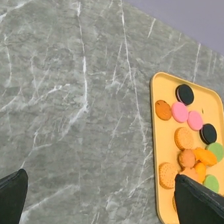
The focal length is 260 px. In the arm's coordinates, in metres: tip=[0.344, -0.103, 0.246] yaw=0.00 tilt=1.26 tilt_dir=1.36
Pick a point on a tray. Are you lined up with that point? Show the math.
Tray: pixel (160, 206)
Spot straight below the gripper: (9, 206)
Error right in the picture ~ 0.258 m
Error up in the picture ~ 0.016 m
Picture right, in the arm's axes = (cos(yaw), sin(yaw)) = (cos(0.00), sin(0.00)) = (1.000, 0.000)
Picture up, in the arm's axes = (-sin(yaw), cos(yaw)) = (0.000, 1.000)
Move = error right * picture right + error up * picture up = 0.258 * (1.000, 0.000) + 0.016 * (0.000, 1.000) = (0.258, 0.016) m
Goal = tip + move = (0.344, -0.103) + (0.258, 0.016) = (0.602, -0.087) m
Distance to move = sqrt(0.258**2 + 0.016**2) = 0.258 m
Lined up (within 0.02 m)? 0.258 >= 0.02, so no
